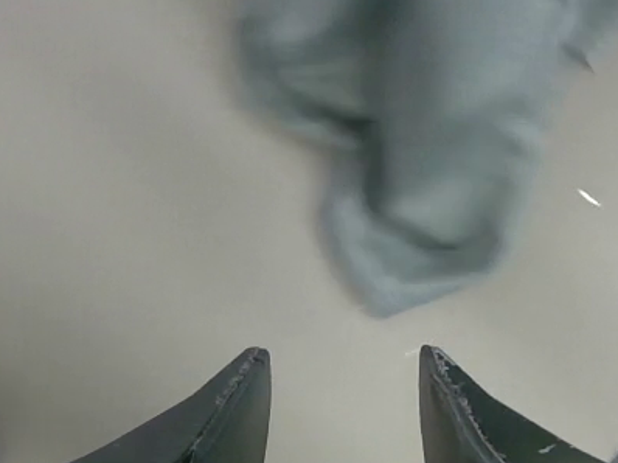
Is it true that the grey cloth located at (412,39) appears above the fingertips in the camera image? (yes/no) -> yes
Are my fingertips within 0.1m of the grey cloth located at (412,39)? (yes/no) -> no
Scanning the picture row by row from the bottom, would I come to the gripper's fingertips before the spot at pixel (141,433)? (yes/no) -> no
